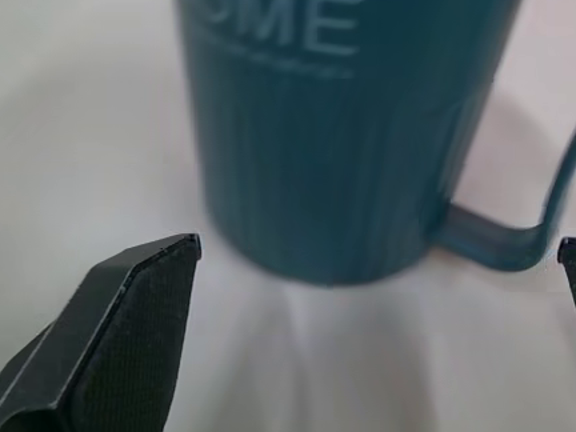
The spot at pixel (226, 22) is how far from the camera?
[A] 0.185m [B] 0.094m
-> B
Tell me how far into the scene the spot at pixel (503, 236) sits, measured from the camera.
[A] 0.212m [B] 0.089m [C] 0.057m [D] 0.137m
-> D
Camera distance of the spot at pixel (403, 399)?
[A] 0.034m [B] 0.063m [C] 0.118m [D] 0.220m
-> C
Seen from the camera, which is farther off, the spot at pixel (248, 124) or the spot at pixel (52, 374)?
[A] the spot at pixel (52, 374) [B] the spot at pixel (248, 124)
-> B
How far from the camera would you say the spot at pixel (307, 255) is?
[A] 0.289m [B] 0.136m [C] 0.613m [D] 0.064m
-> B
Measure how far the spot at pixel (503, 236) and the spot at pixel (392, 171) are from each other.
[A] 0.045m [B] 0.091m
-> A
